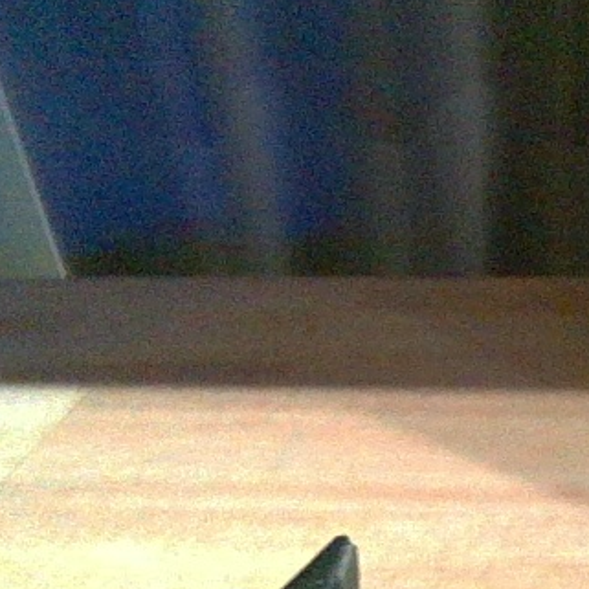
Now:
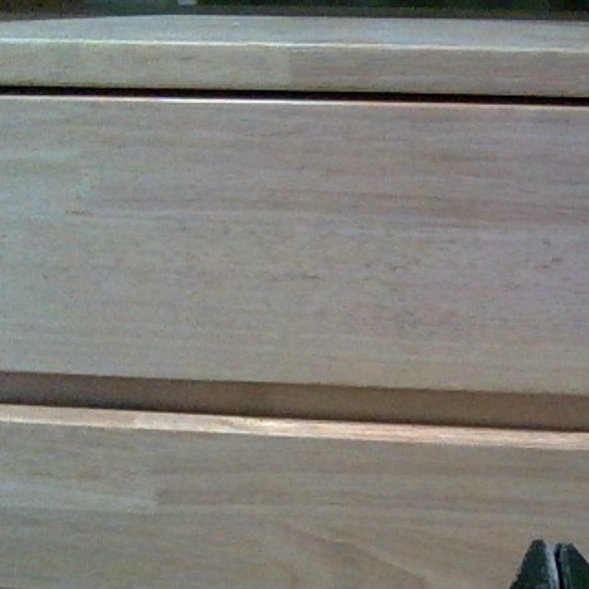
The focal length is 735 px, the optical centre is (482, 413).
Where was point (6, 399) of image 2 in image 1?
out of view
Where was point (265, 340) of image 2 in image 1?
out of view
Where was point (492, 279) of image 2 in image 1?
out of view
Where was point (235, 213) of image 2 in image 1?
out of view
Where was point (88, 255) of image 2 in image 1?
out of view
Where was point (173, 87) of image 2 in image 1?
out of view
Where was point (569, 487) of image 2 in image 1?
out of view
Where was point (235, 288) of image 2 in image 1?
out of view
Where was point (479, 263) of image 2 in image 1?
out of view
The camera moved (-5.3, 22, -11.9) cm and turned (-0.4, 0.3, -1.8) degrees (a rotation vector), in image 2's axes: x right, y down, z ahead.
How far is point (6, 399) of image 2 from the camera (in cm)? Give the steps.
Same point in image 1: out of view, so can't triangulate
Depth ≈ 39.4 cm
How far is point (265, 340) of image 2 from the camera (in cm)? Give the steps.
Same point in image 1: out of view, so can't triangulate
Depth ≈ 35.3 cm
